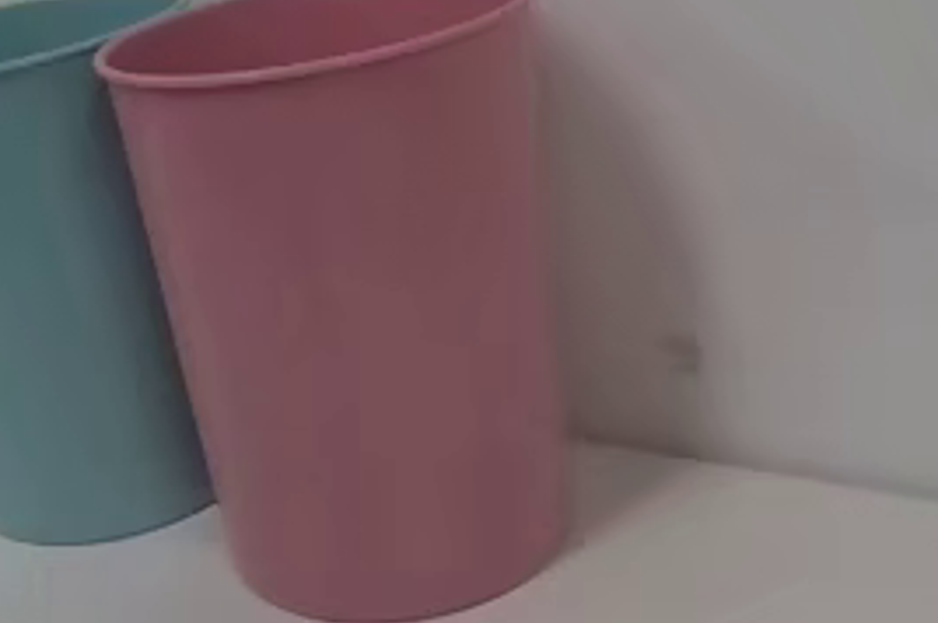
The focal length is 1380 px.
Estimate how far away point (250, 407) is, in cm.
51.4
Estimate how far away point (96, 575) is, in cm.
60.5
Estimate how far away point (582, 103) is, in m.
0.564
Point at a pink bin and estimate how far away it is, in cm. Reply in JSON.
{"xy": [348, 243], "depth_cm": 46.7}
